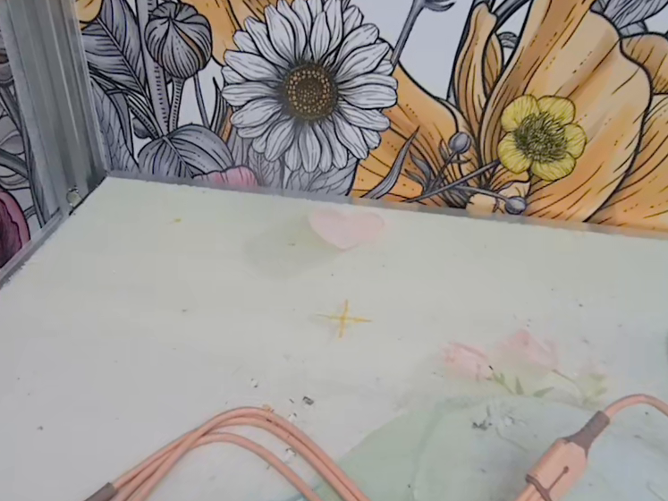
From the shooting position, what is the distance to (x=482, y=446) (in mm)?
266

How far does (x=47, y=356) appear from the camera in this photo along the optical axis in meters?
0.301

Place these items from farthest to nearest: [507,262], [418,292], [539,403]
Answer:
[507,262] → [418,292] → [539,403]

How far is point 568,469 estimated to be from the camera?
0.227 metres

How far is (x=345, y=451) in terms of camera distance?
0.260m

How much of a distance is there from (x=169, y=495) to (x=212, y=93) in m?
0.310

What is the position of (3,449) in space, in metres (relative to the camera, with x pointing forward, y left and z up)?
(0.253, 0.146, -0.082)

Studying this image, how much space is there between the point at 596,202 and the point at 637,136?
51 mm

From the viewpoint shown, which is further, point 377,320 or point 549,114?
point 549,114

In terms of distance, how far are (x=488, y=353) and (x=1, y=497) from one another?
23.6 centimetres

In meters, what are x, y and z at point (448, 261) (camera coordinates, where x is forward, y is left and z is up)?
(0.385, -0.071, -0.008)

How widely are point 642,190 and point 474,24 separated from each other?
166mm

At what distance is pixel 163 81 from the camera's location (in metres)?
0.471

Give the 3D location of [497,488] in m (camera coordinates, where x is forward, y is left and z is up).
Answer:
(0.249, -0.068, -0.094)

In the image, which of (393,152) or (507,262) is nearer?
(507,262)

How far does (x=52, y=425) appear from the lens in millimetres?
264

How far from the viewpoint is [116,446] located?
257mm

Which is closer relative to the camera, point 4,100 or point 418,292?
point 418,292

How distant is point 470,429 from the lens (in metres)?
0.274

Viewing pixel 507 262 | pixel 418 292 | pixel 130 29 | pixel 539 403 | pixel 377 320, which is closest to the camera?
pixel 539 403

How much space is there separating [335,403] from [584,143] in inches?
10.74

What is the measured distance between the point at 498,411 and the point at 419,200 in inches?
8.97

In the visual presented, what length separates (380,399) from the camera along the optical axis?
28.7 centimetres
